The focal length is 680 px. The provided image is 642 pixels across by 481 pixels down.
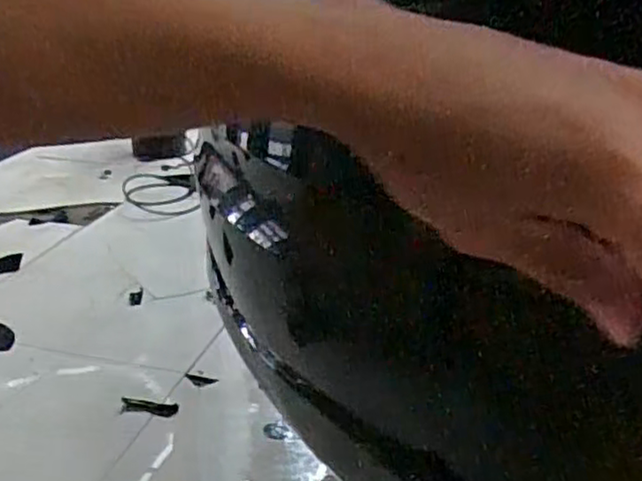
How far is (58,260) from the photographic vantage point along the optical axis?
162.1 centimetres

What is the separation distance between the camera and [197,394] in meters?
1.16

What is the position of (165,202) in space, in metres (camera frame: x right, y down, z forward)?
(-0.483, -0.117, 2.064)

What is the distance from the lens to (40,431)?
3.372 ft

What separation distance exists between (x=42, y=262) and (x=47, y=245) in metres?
0.11

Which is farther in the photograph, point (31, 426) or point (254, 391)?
point (254, 391)

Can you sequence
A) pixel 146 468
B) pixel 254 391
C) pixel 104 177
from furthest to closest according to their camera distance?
pixel 104 177
pixel 254 391
pixel 146 468

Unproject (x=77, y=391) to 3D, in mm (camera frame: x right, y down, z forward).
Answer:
(-425, 262, 1134)

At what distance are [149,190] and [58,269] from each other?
22.35 inches

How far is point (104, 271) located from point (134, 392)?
506 millimetres

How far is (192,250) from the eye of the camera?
64.53 inches

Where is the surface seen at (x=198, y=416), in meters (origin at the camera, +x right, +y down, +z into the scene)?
(-0.207, 0.294, 1.107)

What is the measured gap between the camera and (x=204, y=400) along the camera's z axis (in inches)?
45.30

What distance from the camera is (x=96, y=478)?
3.123ft

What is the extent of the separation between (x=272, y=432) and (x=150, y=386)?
243 mm

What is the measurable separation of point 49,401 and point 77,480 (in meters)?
0.21

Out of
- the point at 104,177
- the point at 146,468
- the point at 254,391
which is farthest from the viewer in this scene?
the point at 104,177

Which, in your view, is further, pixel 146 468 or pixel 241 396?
pixel 241 396

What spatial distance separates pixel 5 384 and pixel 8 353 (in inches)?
4.57

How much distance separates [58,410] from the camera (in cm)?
108.6

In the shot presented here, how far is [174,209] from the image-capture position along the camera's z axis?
2023 millimetres

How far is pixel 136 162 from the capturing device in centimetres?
240.6
